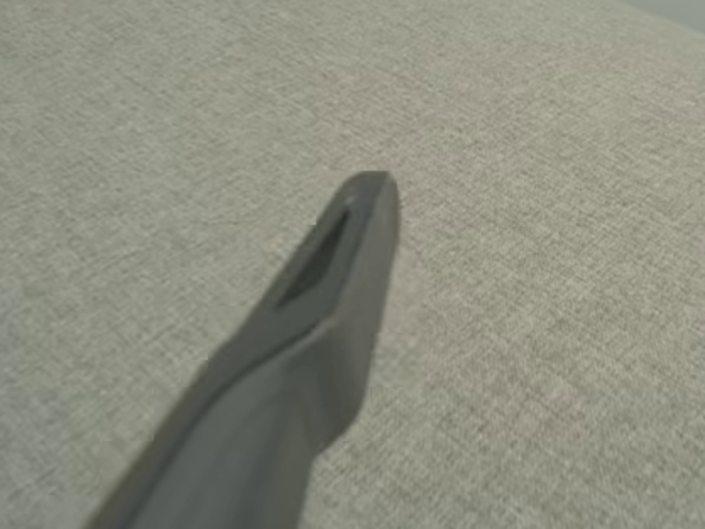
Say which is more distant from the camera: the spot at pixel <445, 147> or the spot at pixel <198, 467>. The spot at pixel <445, 147>
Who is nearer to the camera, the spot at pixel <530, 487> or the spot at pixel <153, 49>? The spot at pixel <530, 487>
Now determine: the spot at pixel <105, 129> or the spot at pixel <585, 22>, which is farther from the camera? The spot at pixel <585, 22>
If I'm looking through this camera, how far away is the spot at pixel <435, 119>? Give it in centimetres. Roughly 24.0 cm
